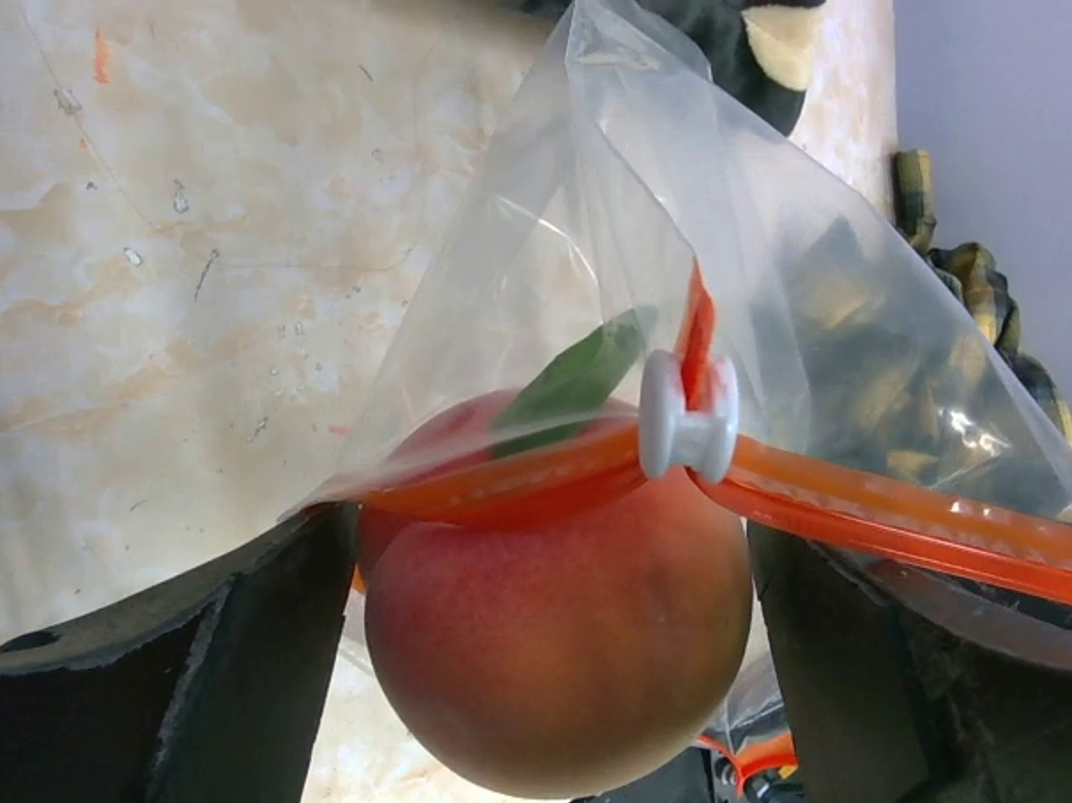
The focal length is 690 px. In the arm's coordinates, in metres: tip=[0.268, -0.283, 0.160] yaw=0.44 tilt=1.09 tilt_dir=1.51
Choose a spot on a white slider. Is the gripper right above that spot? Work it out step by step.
White slider: pixel (676, 437)
Spot straight below the gripper: (554, 514)
Gap right in the picture ≈ -0.020 m (measured parallel to the ground, though from here the point appears right of the landing spot)
Gap up in the picture ≈ 0.017 m
Picture right, in the arm's axes = (cos(yaw), sin(yaw)) = (cos(0.44), sin(0.44)) = (0.905, 0.426)
Picture up, in the arm's axes = (-sin(yaw), cos(yaw)) = (-0.426, 0.905)
Move = gap right * picture right + gap up * picture up = -0.020 * (0.905, 0.426) + 0.017 * (-0.426, 0.905) = (-0.025, 0.007) m
Goal = tip + move = (0.268, -0.283) + (-0.025, 0.007) = (0.243, -0.276) m
Distance to move = sqrt((-0.025)^2 + 0.007^2) = 0.026 m
Lined up (within 0.02 m)? 0.026 >= 0.02, so no
